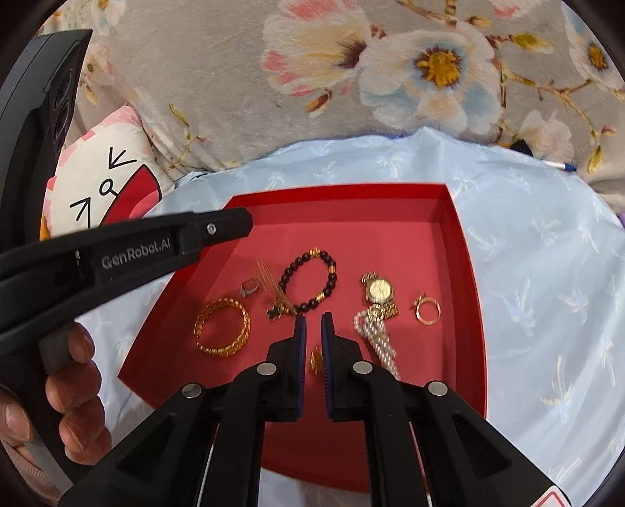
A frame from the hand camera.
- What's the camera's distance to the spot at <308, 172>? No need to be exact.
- 0.33 m.
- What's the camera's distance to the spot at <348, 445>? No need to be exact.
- 0.12 m.
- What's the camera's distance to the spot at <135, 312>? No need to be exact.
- 0.25 m.
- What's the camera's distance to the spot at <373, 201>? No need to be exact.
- 0.24 m.
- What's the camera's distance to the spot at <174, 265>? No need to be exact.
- 0.07 m.
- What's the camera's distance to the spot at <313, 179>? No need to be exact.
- 0.32 m.
